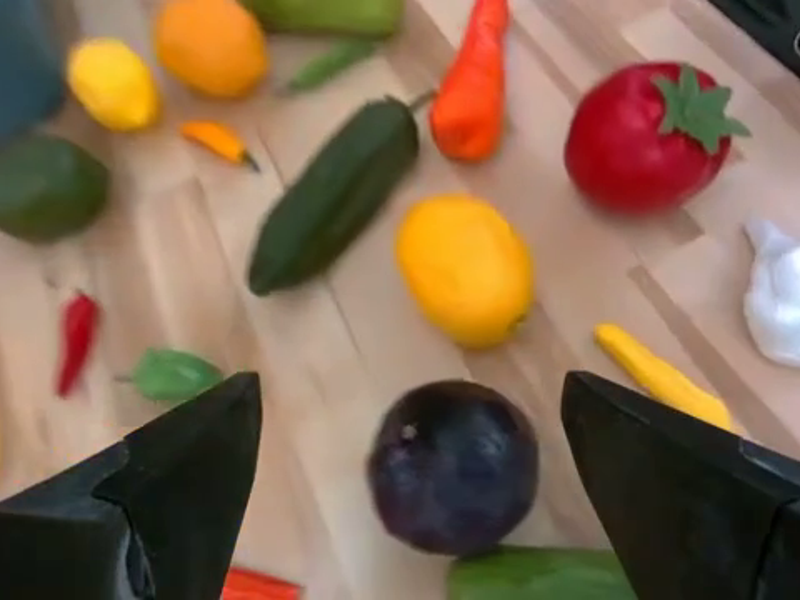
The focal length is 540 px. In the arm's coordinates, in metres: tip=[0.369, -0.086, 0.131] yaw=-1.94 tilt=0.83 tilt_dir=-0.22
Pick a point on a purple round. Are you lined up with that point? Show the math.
Purple round: at (452, 467)
Going straight down, the gripper lands at: (429, 466)
Error right in the picture ≈ 0.008 m
Error up in the picture ≈ 0.000 m
Picture right, in the arm's axes = (cos(yaw), sin(yaw)) = (cos(-1.94), sin(-1.94)) = (-0.361, -0.933)
Picture up, in the arm's axes = (-sin(yaw), cos(yaw)) = (0.933, -0.361)
Move = error right * picture right + error up * picture up = 0.008 * (-0.361, -0.933) + 0.000 * (0.933, -0.361) = (-0.003, -0.007) m
Goal = tip + move = (0.369, -0.086) + (-0.003, -0.007) = (0.366, -0.093) m
Distance to move = sqrt((-0.003)^2 + (-0.007)^2) = 0.008 m
Lined up (within 0.02 m)? 0.008 < 0.02, so yes
